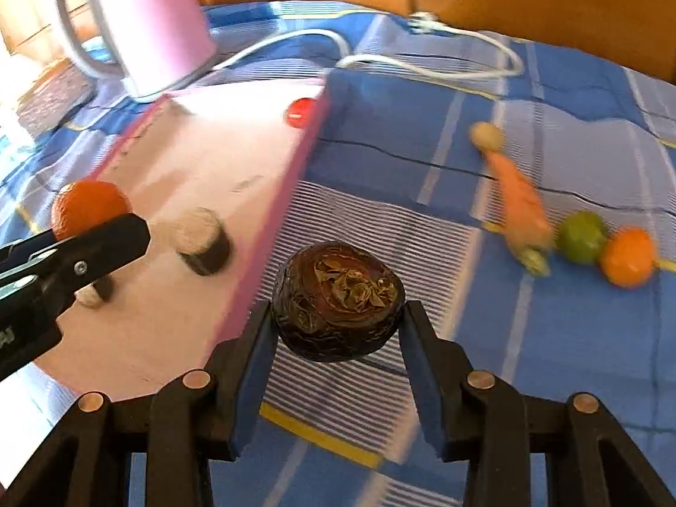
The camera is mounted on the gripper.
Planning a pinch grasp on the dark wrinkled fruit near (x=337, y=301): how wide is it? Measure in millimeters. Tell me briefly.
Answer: I'd put it at 40 millimetres.
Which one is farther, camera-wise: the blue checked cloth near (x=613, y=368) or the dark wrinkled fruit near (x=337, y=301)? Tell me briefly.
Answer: Probably the blue checked cloth.
